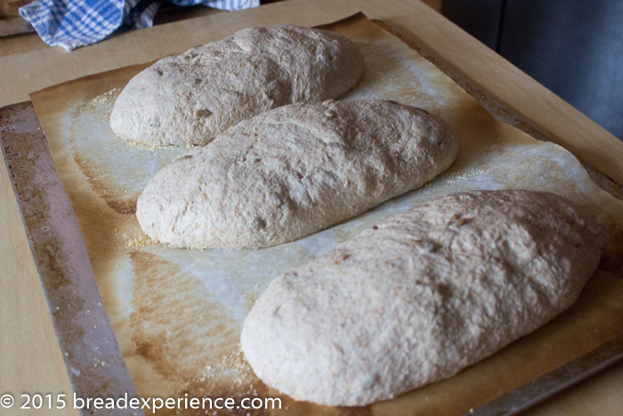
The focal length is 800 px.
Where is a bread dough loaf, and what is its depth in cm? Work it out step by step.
Location: (420, 295)
Edges: (249, 362), (602, 225)
Apparent span = sqrt((602 - 249)**2 + (362 - 225)**2) = 379 px
Physical span ~ 25.0 cm
Depth = focal length * physical span / apparent span = 800 * 25.0 / 379 = 52.8 cm
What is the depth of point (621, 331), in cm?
55.3
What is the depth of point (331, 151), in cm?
66.0
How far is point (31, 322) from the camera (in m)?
0.61
